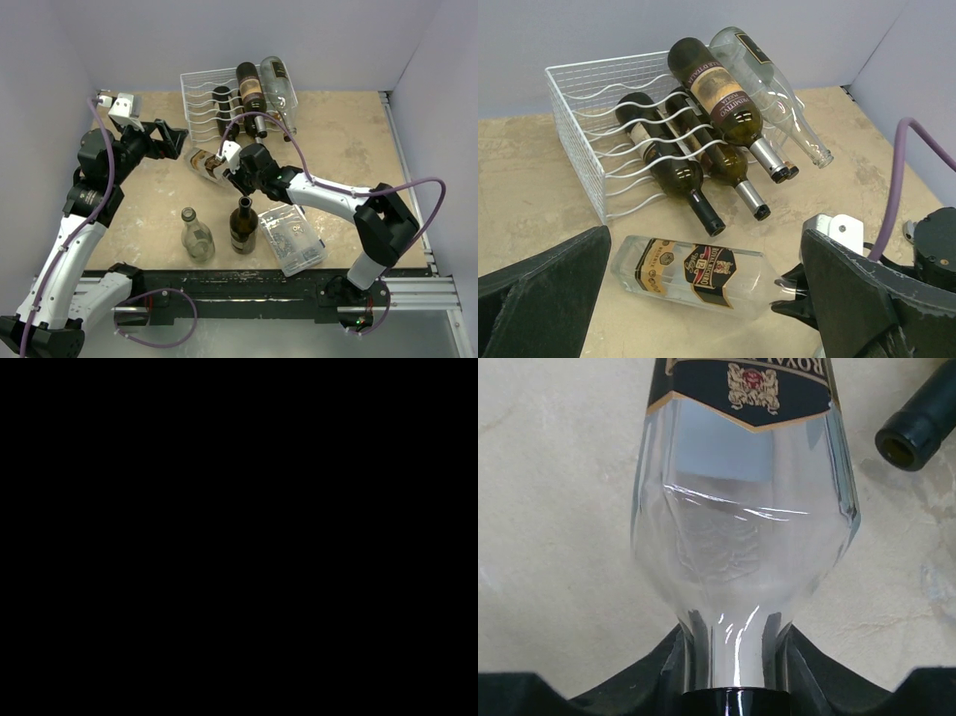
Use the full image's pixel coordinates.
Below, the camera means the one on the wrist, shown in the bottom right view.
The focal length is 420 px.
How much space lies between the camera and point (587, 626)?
232mm

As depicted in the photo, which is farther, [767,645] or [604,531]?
[604,531]

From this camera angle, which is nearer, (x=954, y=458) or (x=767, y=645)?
(x=767, y=645)

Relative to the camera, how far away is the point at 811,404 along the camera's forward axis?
5.27 inches

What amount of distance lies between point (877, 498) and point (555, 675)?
21.0 centimetres

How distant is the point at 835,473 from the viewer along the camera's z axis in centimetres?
13.1

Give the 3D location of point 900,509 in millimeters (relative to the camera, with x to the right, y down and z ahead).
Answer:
(114, -17, 253)

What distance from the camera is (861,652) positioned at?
0.803ft

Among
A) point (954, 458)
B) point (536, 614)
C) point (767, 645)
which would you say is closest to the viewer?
point (767, 645)

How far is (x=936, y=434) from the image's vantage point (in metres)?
0.20

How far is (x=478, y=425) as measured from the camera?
23.5 centimetres

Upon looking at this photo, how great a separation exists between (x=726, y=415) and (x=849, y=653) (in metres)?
0.17

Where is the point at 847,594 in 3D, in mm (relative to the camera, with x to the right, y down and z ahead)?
(78, 34, 247)

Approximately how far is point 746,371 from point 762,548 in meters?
0.06

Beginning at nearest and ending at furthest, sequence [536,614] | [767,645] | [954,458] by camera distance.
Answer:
[767,645] → [536,614] → [954,458]

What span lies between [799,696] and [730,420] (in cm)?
8.2

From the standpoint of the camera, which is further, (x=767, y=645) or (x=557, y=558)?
(x=557, y=558)

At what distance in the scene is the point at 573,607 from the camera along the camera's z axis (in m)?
0.23

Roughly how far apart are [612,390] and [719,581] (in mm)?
170

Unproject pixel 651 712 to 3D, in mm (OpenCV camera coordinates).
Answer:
(-10, 26, 63)

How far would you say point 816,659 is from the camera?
10.0 cm

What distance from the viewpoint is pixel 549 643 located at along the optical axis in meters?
0.23

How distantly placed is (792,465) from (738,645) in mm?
55
